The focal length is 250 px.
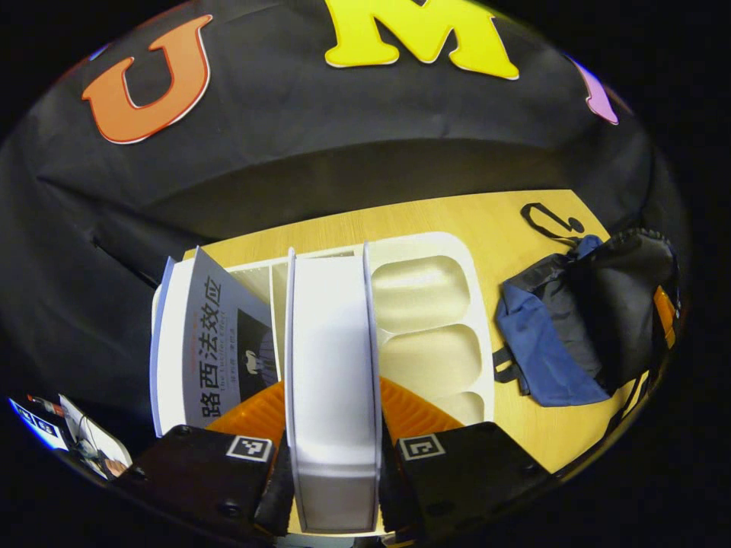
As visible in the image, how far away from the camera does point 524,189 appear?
0.49m

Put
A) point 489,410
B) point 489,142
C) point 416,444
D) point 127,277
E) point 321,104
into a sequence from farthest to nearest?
1. point 127,277
2. point 489,142
3. point 321,104
4. point 489,410
5. point 416,444

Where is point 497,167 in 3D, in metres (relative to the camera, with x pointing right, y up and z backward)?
(0.293, 0.258, -0.426)

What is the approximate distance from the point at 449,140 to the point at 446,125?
0.03m

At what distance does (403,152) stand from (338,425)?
1.443 ft

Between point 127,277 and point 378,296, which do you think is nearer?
point 378,296

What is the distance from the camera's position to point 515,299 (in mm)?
323

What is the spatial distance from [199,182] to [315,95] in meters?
0.27

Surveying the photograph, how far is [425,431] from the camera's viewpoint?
0.08 m

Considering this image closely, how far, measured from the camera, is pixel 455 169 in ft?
1.40

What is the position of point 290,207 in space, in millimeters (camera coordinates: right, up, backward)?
(-146, 152, -451)

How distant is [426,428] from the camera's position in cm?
8.2

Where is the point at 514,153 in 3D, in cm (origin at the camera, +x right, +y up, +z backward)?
(32.6, 28.8, -38.6)

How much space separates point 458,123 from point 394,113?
0.389ft

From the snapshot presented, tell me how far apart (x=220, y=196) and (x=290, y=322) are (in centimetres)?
40.5

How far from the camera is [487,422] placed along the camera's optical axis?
0.07 metres

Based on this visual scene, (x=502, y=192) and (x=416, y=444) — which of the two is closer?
(x=416, y=444)

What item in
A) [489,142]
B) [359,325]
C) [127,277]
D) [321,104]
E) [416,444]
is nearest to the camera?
[416,444]

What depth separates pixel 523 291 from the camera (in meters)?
0.32

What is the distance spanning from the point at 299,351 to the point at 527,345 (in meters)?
0.32

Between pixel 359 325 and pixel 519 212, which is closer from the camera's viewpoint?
pixel 359 325

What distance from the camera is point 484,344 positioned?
0.592 ft

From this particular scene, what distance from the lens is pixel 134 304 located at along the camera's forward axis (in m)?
0.45
